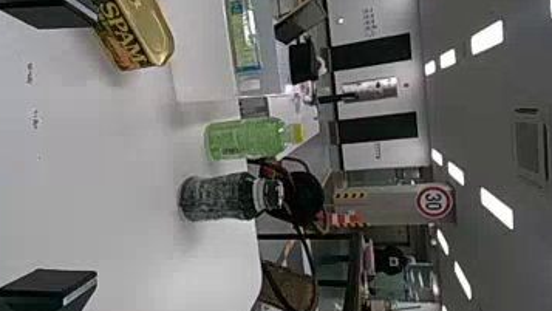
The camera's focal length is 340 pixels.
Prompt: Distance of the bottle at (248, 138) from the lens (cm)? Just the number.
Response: 51.5

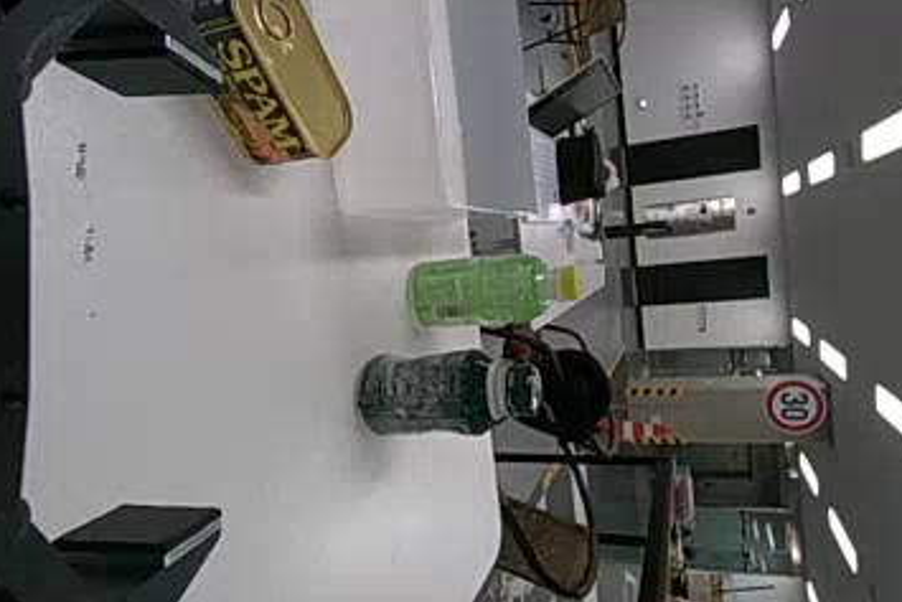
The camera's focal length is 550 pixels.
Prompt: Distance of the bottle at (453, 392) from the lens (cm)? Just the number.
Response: 39.4

